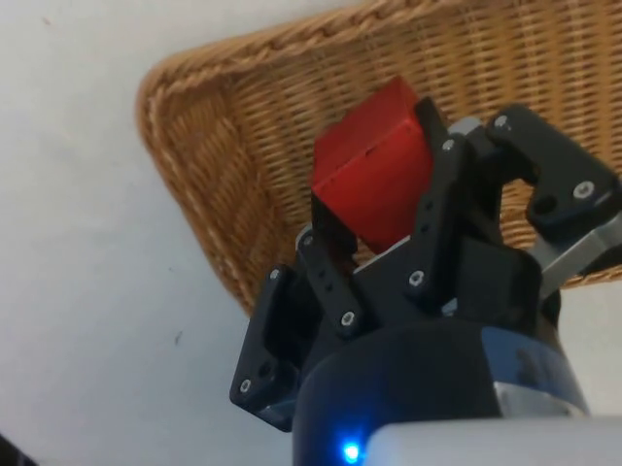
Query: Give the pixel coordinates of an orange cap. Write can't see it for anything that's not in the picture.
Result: can't see it
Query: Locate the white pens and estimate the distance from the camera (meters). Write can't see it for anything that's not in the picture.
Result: can't see it
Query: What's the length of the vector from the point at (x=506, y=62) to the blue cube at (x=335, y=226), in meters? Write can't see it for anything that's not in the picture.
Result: can't see it
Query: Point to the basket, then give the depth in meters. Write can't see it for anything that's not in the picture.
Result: (x=224, y=184), 0.332 metres
